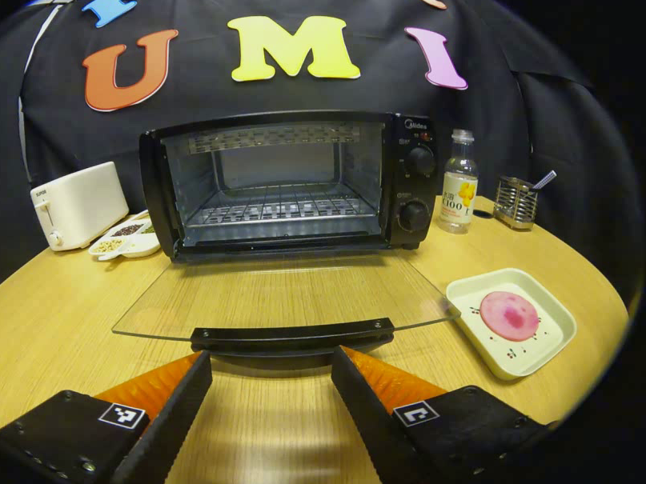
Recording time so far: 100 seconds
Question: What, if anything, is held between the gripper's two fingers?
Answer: Nothing is held between them.

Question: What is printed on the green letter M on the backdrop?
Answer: The letter M is yellow, and it looks plain.

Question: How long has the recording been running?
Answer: The recording has been running for 100 seconds.

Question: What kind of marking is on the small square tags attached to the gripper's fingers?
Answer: Each tag has a black-and-white blocky pattern, like a fiducial marker.

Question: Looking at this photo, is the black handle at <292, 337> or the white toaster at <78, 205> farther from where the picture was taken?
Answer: The white toaster.

